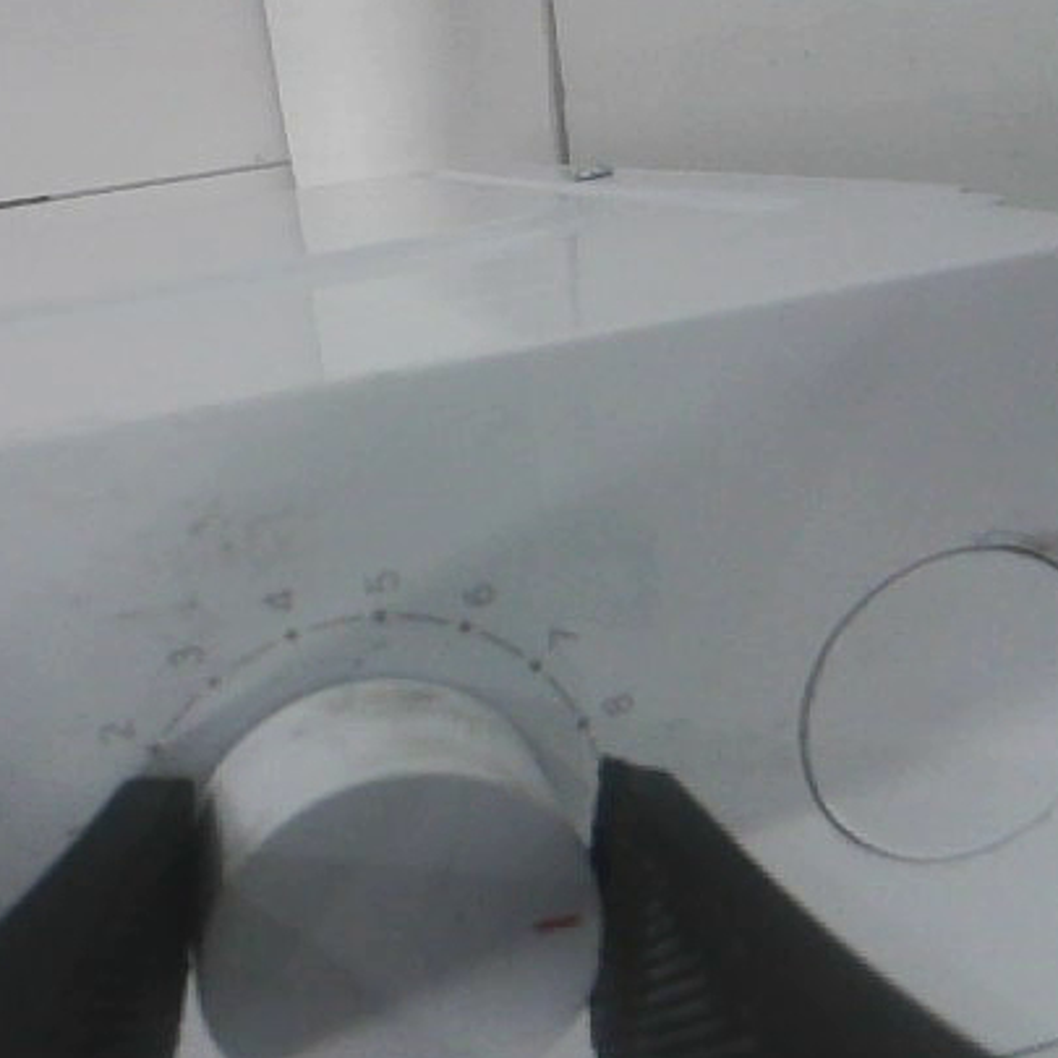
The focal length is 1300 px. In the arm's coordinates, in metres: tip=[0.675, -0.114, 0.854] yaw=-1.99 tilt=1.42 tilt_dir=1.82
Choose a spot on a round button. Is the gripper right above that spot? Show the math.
Round button: pixel (960, 706)
Going straight down, the gripper lands at: (390, 881)
Offset right in the image ~ -0.009 m, after correcting for the viewing angle (in raw pixels, the point is right of the landing spot)
Offset up in the image ~ -0.006 m, after correcting for the viewing angle (in raw pixels, the point is above the landing spot)
Image right, in the arm's axes = (cos(yaw), sin(yaw)) = (cos(-1.99), sin(-1.99)) = (-0.407, -0.913)
Image up, in the arm's axes = (-sin(yaw), cos(yaw)) = (0.913, -0.407)
Move = offset right * image right + offset up * image up = -0.009 * (-0.407, -0.913) + (-0.006) * (0.913, -0.407) = (-0.002, 0.011) m
New position = tip + move = (0.675, -0.114) + (-0.002, 0.011) = (0.673, -0.103) m
Length of the move = sqrt((-0.002)**2 + 0.011**2) = 0.011 m
Lined up (within 0.02 m)? 0.011 < 0.02, so yes
